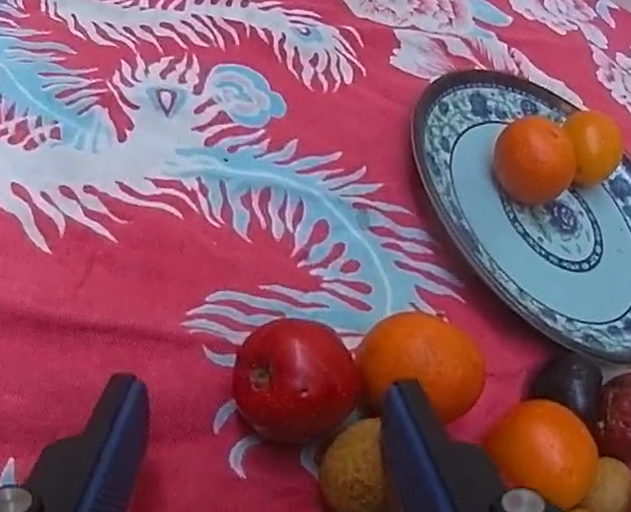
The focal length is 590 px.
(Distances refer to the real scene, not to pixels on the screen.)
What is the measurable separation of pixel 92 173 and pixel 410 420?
4.77 inches

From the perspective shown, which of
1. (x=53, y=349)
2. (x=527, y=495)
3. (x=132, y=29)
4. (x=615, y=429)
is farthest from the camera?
(x=132, y=29)

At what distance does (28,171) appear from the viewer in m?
0.16

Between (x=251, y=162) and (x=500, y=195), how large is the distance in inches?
4.03

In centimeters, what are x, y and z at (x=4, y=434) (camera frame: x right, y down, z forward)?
(-7.3, 4.3, 12.0)

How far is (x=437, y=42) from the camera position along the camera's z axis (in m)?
0.28

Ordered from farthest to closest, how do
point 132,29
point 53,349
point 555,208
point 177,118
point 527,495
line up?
point 555,208
point 132,29
point 177,118
point 53,349
point 527,495

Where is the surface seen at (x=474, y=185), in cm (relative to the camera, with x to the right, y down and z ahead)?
(6.3, -2.7, 22.4)

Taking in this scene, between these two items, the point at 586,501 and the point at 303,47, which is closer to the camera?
the point at 586,501

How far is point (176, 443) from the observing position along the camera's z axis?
0.444ft

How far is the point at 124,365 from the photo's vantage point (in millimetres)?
140

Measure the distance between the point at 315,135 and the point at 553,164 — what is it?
9.3 centimetres

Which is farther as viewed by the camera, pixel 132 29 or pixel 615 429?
pixel 132 29

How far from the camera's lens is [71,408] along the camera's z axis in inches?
5.10

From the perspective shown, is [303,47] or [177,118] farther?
[303,47]

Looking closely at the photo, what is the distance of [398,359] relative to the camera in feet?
0.46

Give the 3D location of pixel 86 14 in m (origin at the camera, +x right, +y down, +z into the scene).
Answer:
(-0.092, -0.098, 0.210)

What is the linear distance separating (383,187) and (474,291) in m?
0.05

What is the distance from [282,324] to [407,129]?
127mm

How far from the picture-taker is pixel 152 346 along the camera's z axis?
0.15 metres

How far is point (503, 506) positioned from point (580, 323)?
145mm

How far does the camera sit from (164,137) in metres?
0.19

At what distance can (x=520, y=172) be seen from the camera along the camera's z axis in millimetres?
214
